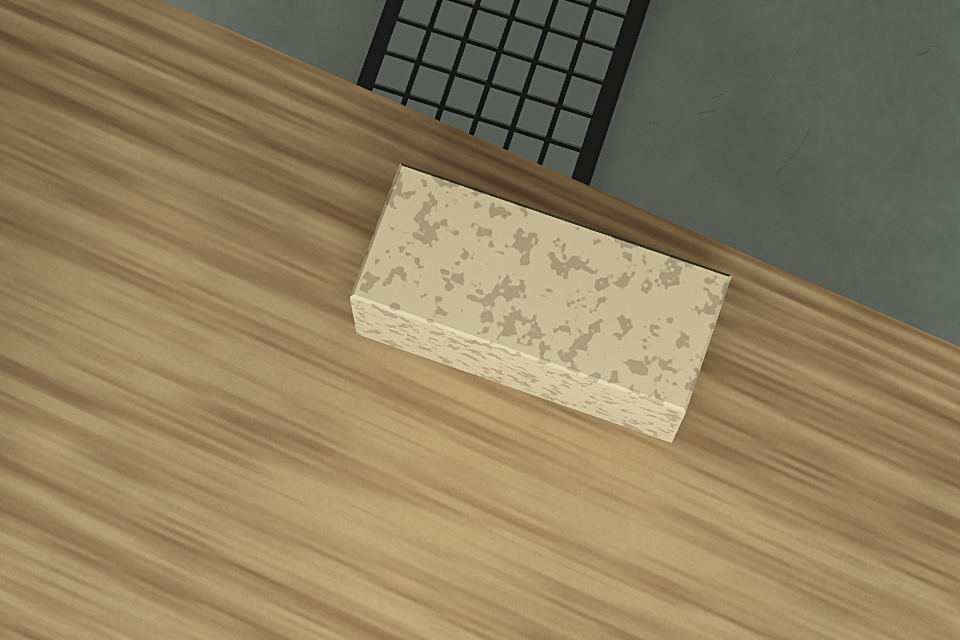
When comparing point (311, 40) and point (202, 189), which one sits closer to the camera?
point (202, 189)

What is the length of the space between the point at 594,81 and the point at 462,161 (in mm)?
634

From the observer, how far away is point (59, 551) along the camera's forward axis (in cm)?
61.0

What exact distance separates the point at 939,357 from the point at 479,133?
64.6 centimetres

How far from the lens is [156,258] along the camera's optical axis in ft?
2.058

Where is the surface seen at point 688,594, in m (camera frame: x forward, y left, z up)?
(0.608, -0.052, -0.068)

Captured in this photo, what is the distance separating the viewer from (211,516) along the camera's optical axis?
61.2 centimetres

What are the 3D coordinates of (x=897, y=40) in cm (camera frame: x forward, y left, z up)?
(128.0, -21.8, 14.6)

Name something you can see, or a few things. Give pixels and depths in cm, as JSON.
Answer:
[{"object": "box", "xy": [537, 302], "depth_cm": 58.3}]

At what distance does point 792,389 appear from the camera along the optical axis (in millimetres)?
620

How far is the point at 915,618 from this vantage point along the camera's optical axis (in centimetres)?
60.7

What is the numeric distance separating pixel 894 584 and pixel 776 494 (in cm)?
3.7

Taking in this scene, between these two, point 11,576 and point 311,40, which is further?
point 311,40

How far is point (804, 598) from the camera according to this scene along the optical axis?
23.95 inches

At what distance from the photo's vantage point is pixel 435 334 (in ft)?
1.937

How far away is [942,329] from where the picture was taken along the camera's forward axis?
1245 mm

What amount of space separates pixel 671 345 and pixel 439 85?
68.9 cm
